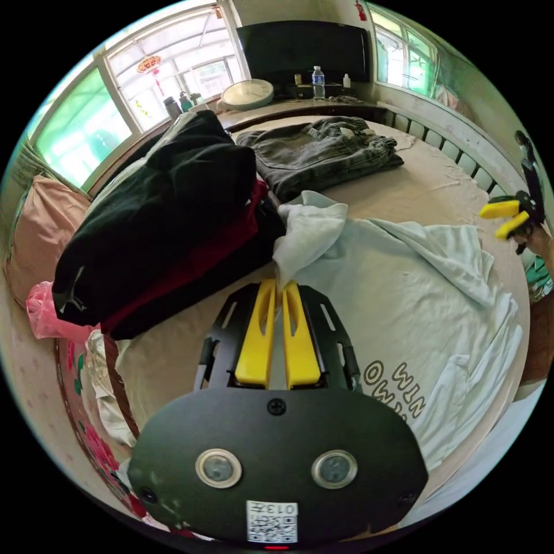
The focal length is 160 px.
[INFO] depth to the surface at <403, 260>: 21.2 cm.
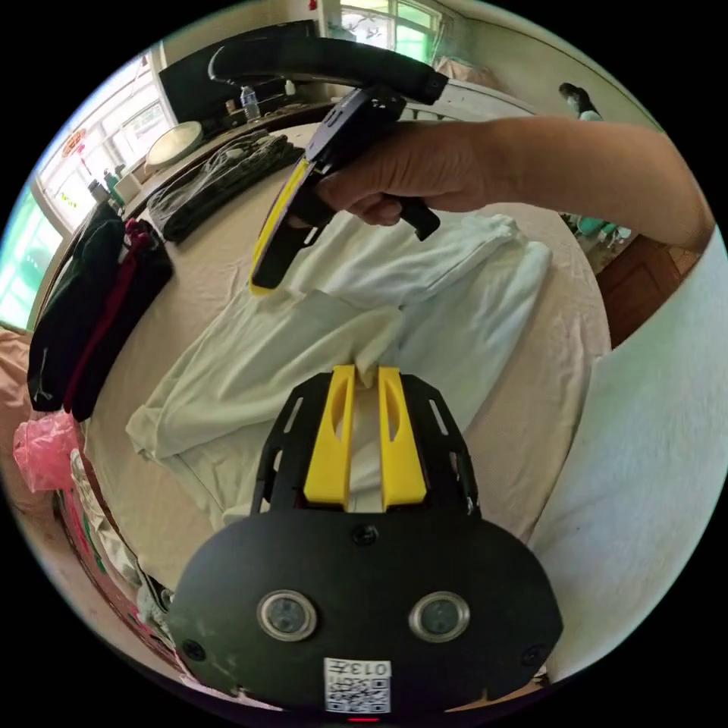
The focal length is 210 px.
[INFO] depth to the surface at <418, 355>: 20.5 cm.
